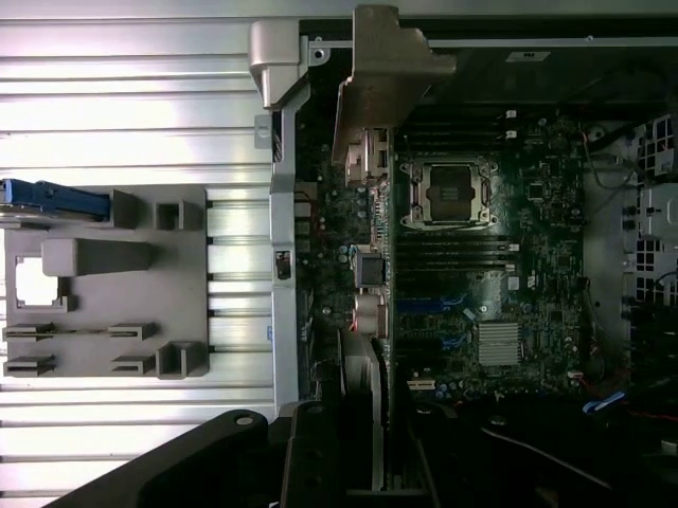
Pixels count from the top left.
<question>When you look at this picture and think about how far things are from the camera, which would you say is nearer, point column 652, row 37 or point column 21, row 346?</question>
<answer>point column 652, row 37</answer>
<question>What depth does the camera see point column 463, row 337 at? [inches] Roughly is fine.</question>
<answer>about 17 inches</answer>
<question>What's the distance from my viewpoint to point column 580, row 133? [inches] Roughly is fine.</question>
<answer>about 17 inches</answer>
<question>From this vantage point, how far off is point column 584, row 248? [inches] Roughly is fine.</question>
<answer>about 18 inches</answer>
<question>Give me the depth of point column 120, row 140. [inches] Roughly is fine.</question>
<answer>about 18 inches</answer>
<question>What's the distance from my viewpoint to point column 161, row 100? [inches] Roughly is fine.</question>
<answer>about 18 inches</answer>
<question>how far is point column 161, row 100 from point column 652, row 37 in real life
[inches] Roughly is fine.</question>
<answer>about 17 inches</answer>
